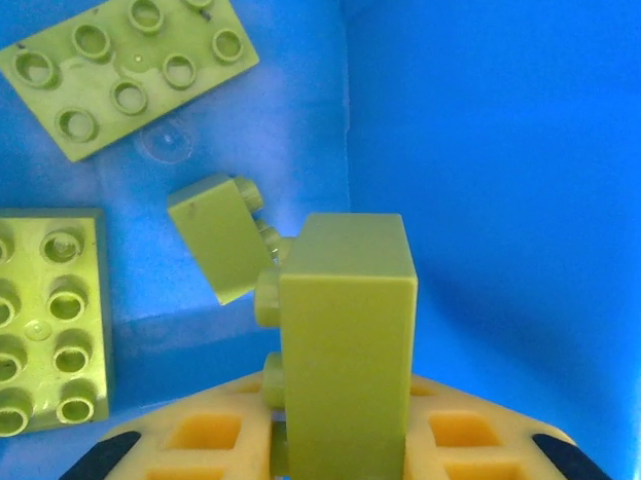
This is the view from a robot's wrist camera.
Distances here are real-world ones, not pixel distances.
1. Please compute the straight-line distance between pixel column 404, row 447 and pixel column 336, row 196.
My estimate is 10.4cm.
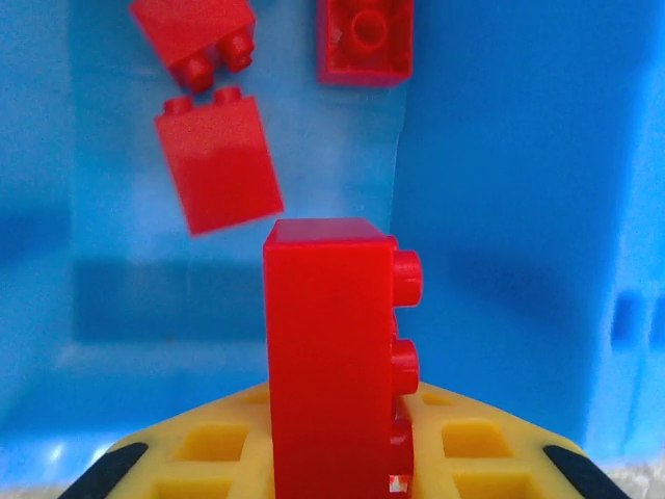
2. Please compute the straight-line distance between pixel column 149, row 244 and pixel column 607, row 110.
My estimate is 15.0cm.
